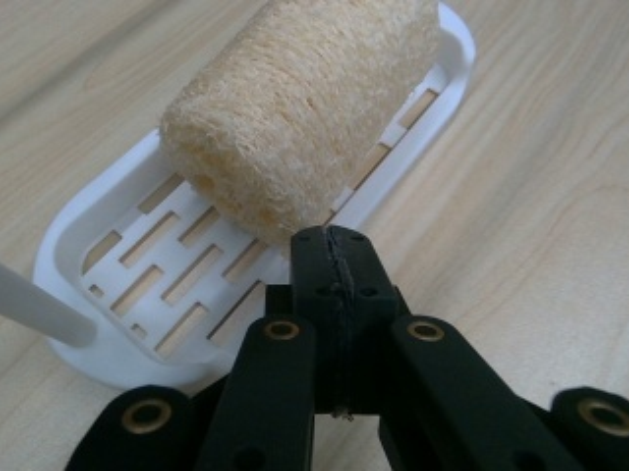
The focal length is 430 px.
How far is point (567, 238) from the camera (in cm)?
13.2
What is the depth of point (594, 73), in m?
0.16
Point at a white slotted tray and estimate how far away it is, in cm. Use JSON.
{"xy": [158, 269], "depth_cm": 12.7}
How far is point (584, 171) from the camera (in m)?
0.14
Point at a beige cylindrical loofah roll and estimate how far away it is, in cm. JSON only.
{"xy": [278, 116], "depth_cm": 9.6}
